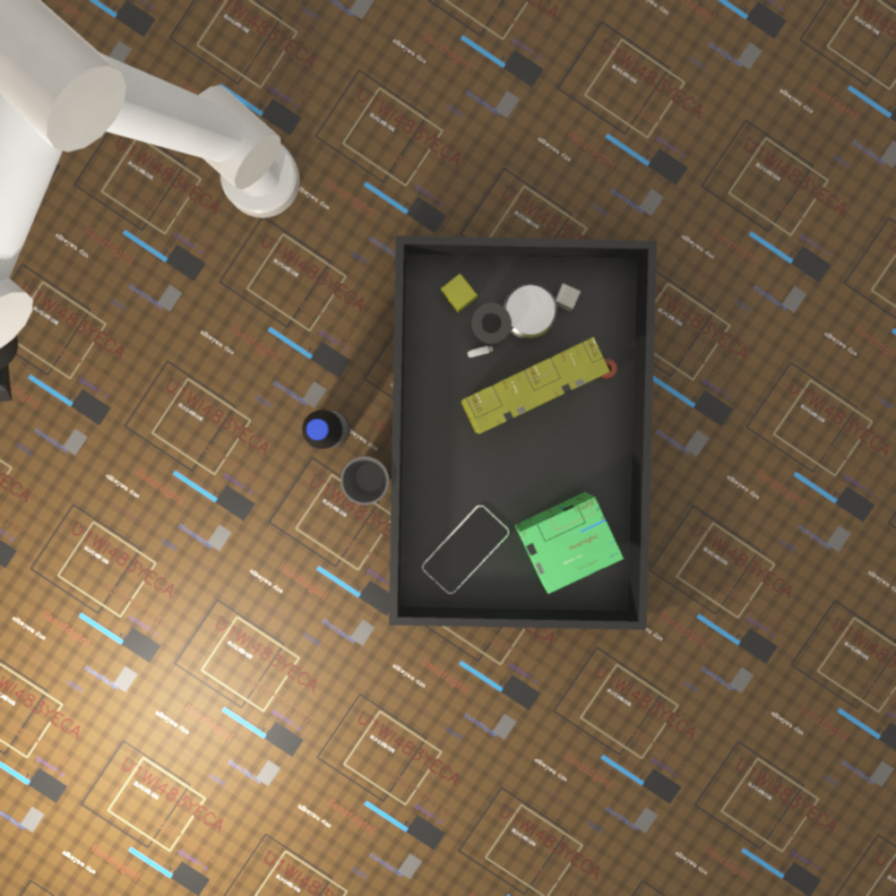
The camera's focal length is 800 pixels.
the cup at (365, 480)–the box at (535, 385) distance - 0.34 m
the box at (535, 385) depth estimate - 1.14 m
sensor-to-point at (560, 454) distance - 1.31 m
